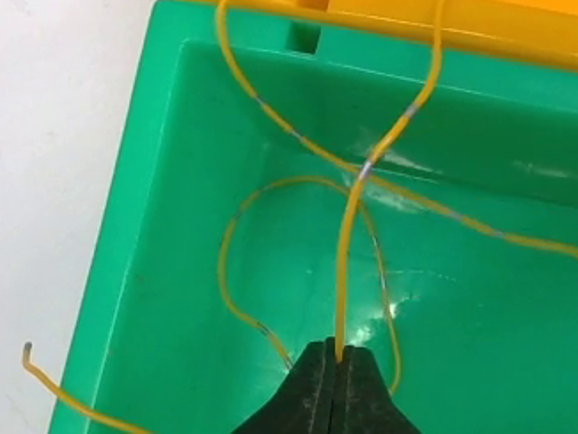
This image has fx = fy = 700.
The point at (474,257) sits 21.1 centimetres from the camera.
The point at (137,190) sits 15.3 centimetres from the camera.
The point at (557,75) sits 14.1 centimetres from the camera.
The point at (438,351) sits 20.7 centimetres from the camera.
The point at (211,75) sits 16.3 centimetres from the camera.
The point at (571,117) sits 14.0 centimetres from the camera.
